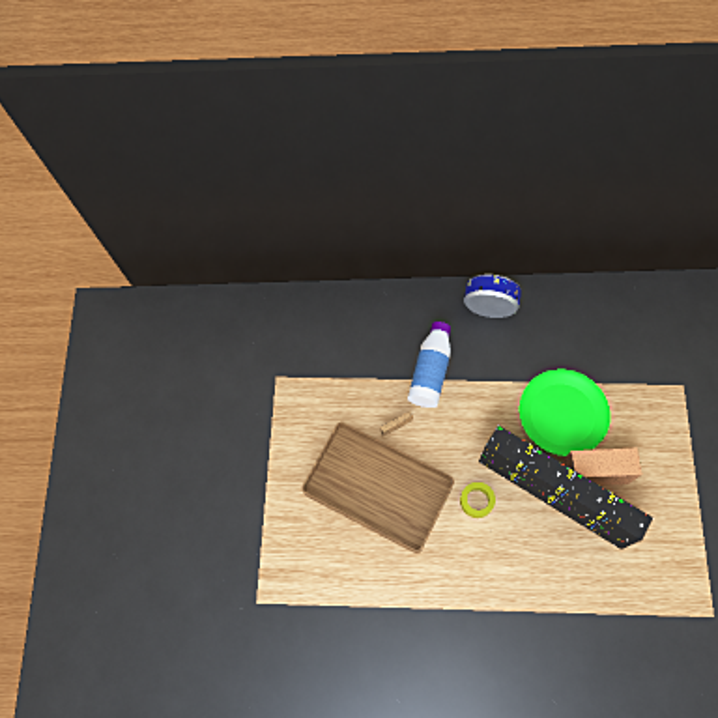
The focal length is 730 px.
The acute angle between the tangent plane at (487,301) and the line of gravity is 2 degrees.
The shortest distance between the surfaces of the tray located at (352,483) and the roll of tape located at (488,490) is 0.016m.
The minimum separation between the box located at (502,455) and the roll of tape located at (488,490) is 0.027m.
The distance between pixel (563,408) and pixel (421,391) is 0.221m.
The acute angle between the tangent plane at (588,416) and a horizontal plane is 3 degrees.
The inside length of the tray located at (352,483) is 0.187m.
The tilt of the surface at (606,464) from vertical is 90 degrees.
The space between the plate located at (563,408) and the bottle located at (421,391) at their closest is 0.118m.
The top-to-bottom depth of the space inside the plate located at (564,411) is 0.013m.
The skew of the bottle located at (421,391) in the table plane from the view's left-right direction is 75 degrees.
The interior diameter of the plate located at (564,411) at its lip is 0.133m.
